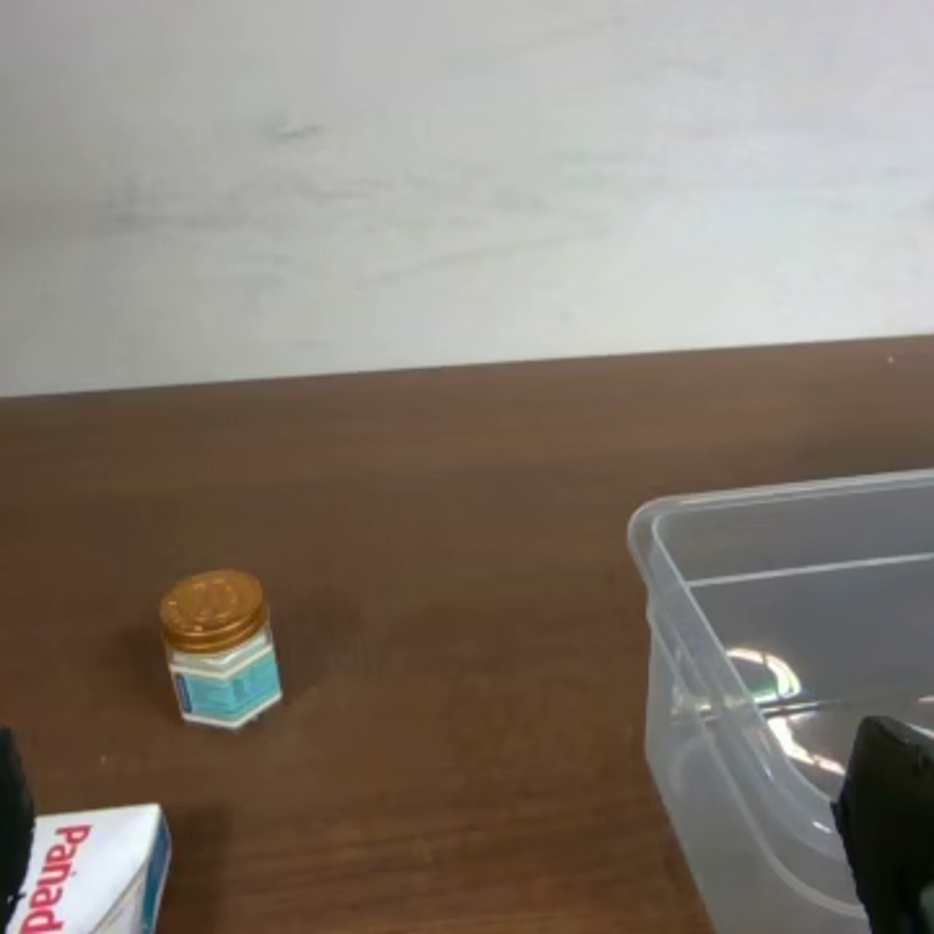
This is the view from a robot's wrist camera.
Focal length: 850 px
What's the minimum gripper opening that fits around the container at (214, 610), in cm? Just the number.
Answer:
3.7
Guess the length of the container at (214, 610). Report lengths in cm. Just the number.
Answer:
6.0
